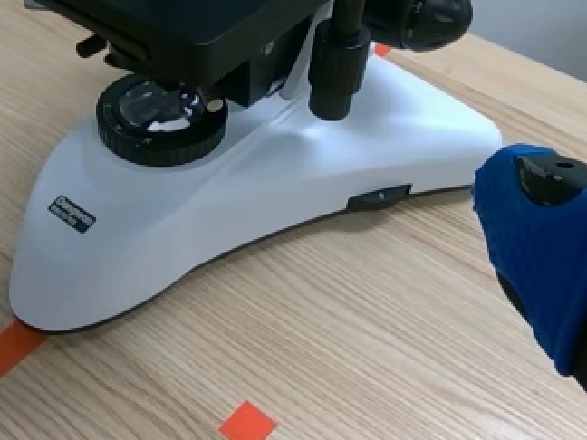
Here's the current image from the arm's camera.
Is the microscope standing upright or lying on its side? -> It's standing upright on its base.
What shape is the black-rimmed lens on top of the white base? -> Round.
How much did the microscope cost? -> I can't tell its price from a photo.
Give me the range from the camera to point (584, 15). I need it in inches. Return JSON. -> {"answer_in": 56.3}
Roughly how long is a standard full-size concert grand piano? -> About 2.7 metres.
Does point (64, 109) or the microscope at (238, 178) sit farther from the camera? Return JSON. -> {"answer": "point (64, 109)"}
